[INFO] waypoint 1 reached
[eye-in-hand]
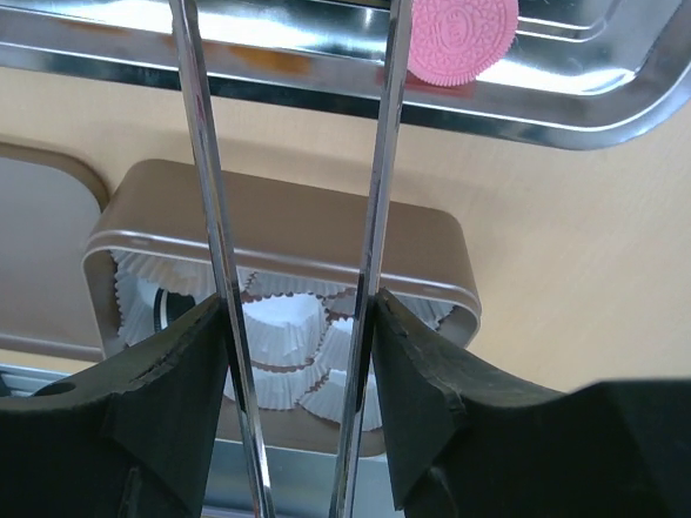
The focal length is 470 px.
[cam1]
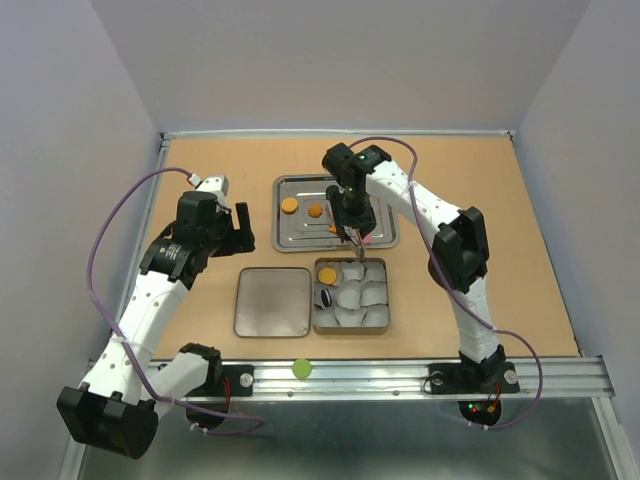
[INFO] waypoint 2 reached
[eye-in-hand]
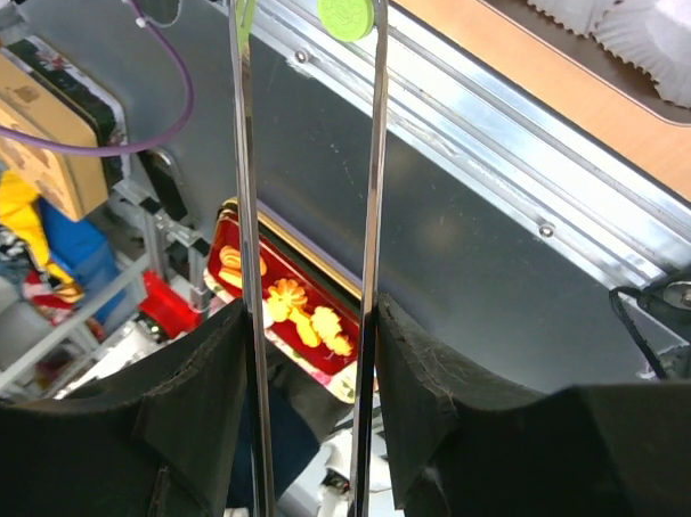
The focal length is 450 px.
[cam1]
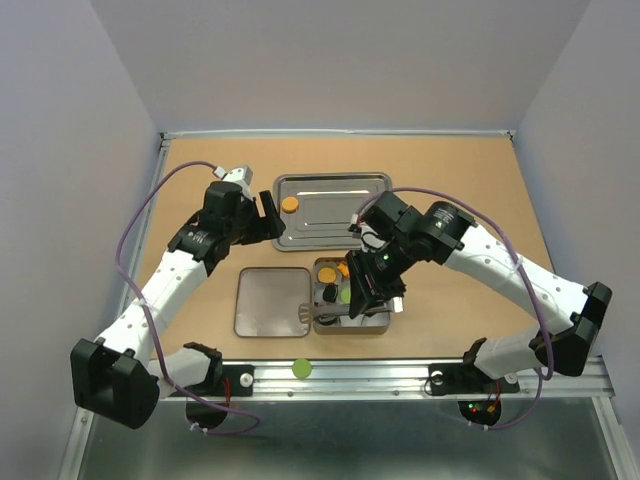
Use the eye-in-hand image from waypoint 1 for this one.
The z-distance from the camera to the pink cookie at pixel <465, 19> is 17 centimetres.
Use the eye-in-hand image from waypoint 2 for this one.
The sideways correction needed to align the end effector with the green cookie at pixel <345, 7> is 2 centimetres right.
